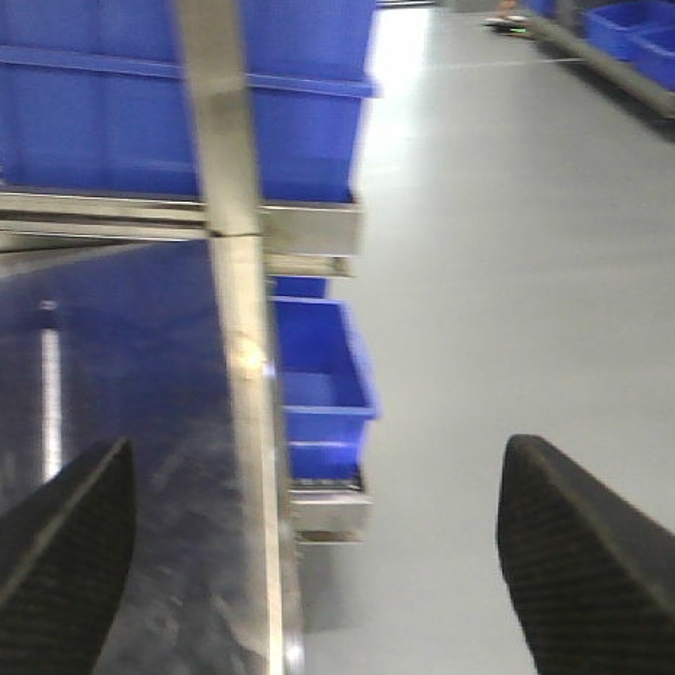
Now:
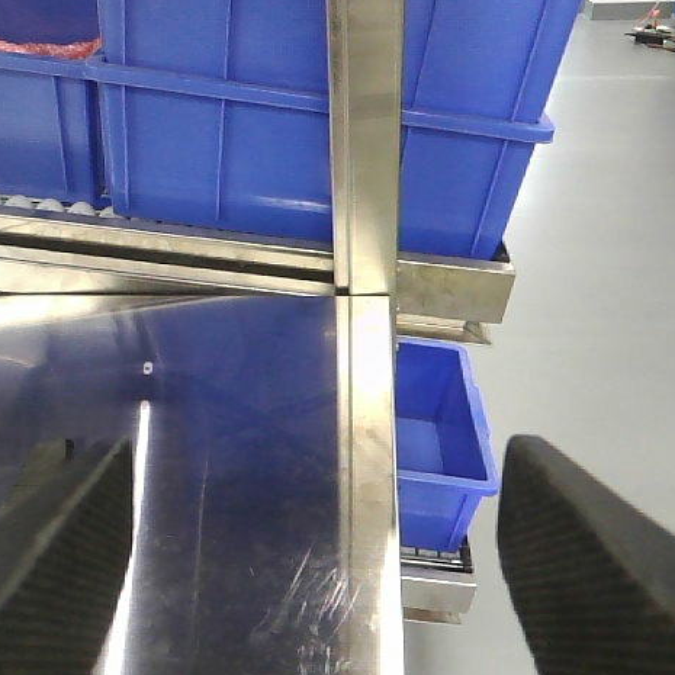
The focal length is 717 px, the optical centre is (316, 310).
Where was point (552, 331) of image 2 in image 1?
[431, 293]
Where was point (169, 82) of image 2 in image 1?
[43, 57]
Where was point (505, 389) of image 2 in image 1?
[392, 347]
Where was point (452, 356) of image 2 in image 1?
[333, 310]
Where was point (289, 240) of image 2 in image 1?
[167, 195]
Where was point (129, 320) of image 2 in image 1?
[27, 270]
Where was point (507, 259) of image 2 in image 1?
[356, 201]
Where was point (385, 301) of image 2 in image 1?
[253, 239]
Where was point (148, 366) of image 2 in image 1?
[48, 303]
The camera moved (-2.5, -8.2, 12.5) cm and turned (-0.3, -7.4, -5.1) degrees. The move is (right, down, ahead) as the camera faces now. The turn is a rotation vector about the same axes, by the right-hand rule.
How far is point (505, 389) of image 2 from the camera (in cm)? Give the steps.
In image 1: (392, 347)
Lens distortion: small
With the camera's turn undone = (392, 347) rotated by (0.3, 7.4, 5.1) degrees = (484, 355)
Shift in y = 355 - 389 = -34 px
Pixels from centre = 355 - 310 = 45 px
Depth = (focal length * move down - pixels from centre * move ahead) / shift = (717 * (-8.2) - 45 * 12.5) / (-34) = (-5879.4 - 562.5) / (-34) = -6441.9 / (-34) = 189.5 cm
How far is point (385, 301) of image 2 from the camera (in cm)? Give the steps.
In image 1: (253, 239)
Lens distortion: small
With the camera's turn undone = (253, 239) rotated by (0.3, 7.4, 5.1) degrees = (352, 234)
Shift in y = 234 - 301 = -67 px
Pixels from centre = 234 - 310 = -76 px
Depth = (focal length * move down - pixels from centre * move ahead) / shift = (717 * (-8.2) - (-76) * 12.5) / (-67) = (-5879.4 - (-950)) / (-67) = -4929.4 / (-67) = 73.6 cm
